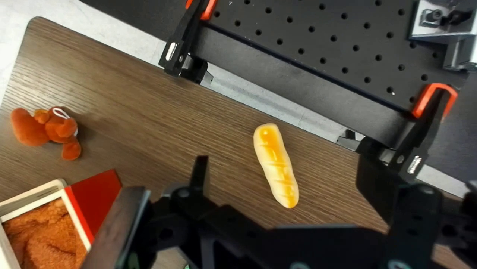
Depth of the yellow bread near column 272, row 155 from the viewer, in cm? 29.8 cm
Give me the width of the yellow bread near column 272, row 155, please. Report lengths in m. 0.030 m
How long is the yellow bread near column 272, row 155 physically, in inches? 3.9 in
